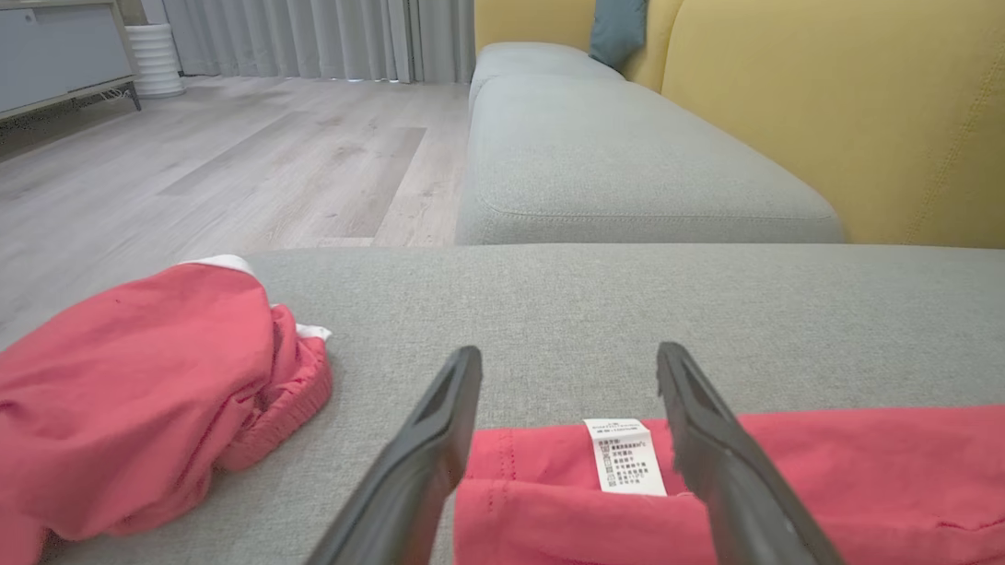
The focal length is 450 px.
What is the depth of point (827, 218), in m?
0.66
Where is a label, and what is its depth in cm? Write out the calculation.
Pixel: (625, 457)
Opposite edges: (596, 464), (654, 450)
Span in pixels = sqrt((654 - 596)**2 + (464 - 450)**2) = 60 px
Real span ~ 2.5 cm
Depth = focal length * real span / span in pixels = 450 * 2.5 / 60 = 18.8 cm
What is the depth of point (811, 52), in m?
0.78
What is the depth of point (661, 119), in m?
0.94
